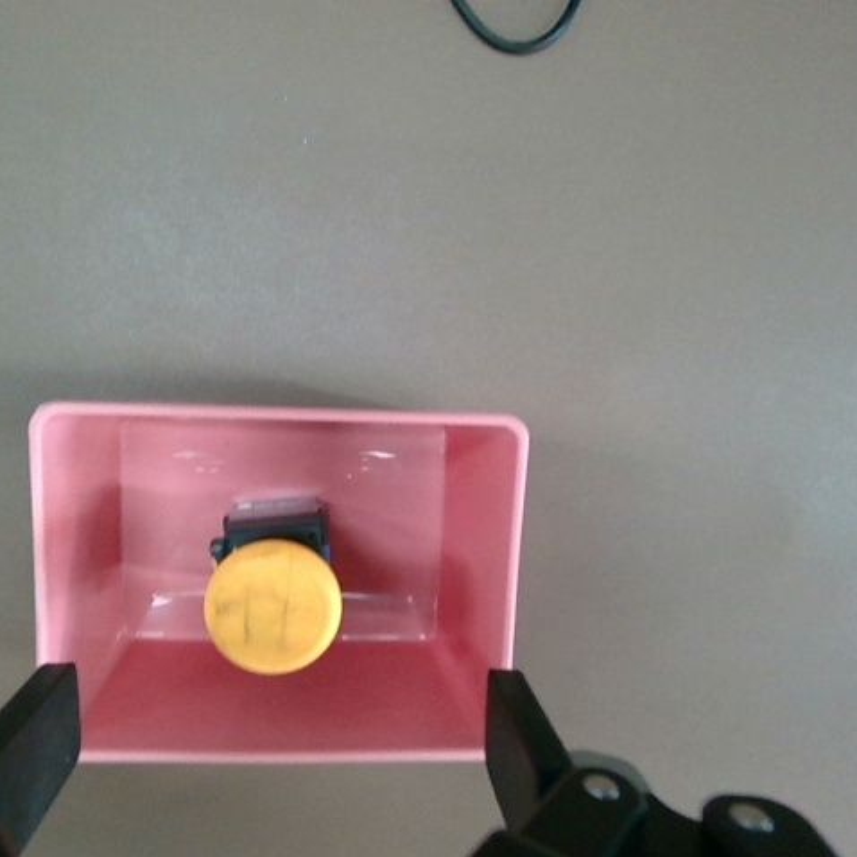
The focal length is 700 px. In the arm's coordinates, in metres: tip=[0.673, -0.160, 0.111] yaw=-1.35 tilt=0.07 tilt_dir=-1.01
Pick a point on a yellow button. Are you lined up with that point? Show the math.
Yellow button: pixel (275, 608)
Where the gripper would land: (288, 637)
Error right in the picture ≈ -0.004 m
Error up in the picture ≈ 0.008 m
Picture right, in the arm's axes = (cos(yaw), sin(yaw)) = (cos(-1.35), sin(-1.35)) = (0.219, -0.976)
Picture up, in the arm's axes = (-sin(yaw), cos(yaw)) = (0.976, 0.219)
Move = error right × picture right + error up × picture up = -0.004 × (0.219, -0.976) + 0.008 × (0.976, 0.219) = (0.007, 0.006) m
Goal = tip + move = (0.673, -0.160) + (0.007, 0.006) = (0.680, -0.154) m
Distance to move = √(0.007² + 0.006²) = 0.009 m
Lined up (within 0.02 m)? 0.009 < 0.02, so yes
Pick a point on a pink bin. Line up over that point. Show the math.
Pink bin: pixel (61, 536)
Where the gripper would land: (288, 637)
Error right in the picture ≈ -0.068 m
Error up in the picture ≈ 0.025 m
Picture right, in the arm's axes = (cos(yaw), sin(yaw)) = (cos(-1.35), sin(-1.35)) = (0.219, -0.976)
Picture up, in the arm's axes = (-sin(yaw), cos(yaw)) = (0.976, 0.219)
Move = error right × picture right + error up × picture up = -0.068 × (0.219, -0.976) + 0.025 × (0.976, 0.219) = (0.010, 0.072) m
Goal = tip + move = (0.673, -0.160) + (0.010, 0.072) = (0.683, -0.088) m
Distance to move = √(0.010² + 0.072²) = 0.073 m
Lined up before the move (within 0.02 m)? 0.073 ≥ 0.02, so no
